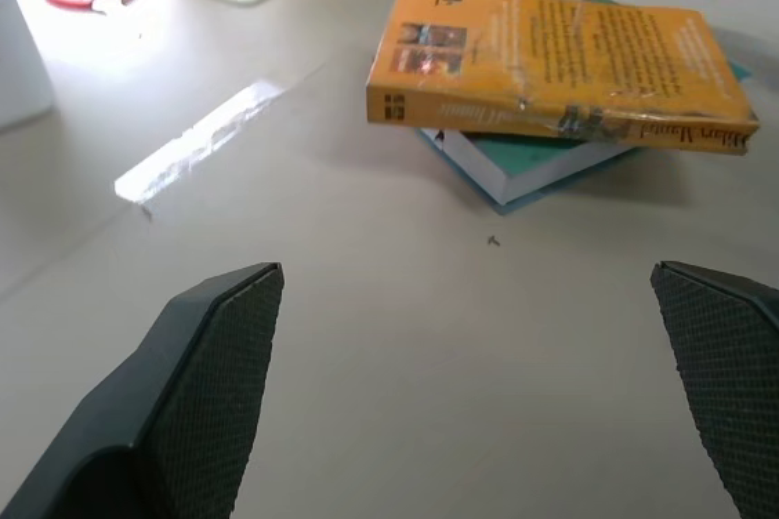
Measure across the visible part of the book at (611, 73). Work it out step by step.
Real size ≈ 21.3 cm
Edges: (378, 53), (738, 84)
Size in the image = √((738 - 378)² + (84 - 53)²) = 361 px
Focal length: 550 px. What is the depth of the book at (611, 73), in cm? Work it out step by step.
Depth = focal length × real size / size in the image = 550 × 21.3 / 361 = 32.5 cm
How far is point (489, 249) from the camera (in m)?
0.293
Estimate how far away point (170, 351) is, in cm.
6.6
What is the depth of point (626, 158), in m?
0.363
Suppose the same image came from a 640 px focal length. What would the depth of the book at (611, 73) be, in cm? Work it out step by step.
Depth = focal length × real size / size in the image = 640 × 21.3 / 361 = 37.8 cm
